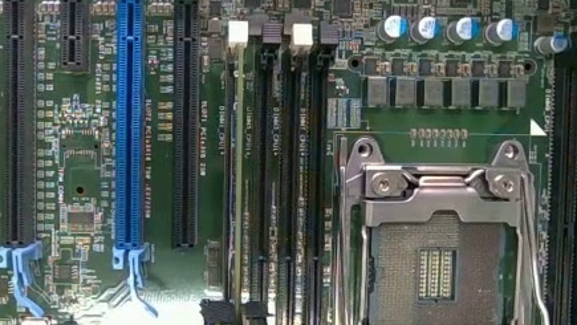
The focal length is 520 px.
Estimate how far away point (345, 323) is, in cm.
19.8
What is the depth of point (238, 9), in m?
0.20
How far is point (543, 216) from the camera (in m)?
0.20
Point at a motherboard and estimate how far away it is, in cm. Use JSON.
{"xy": [130, 105], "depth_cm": 18.9}
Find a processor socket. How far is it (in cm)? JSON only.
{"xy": [437, 238], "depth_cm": 19.6}
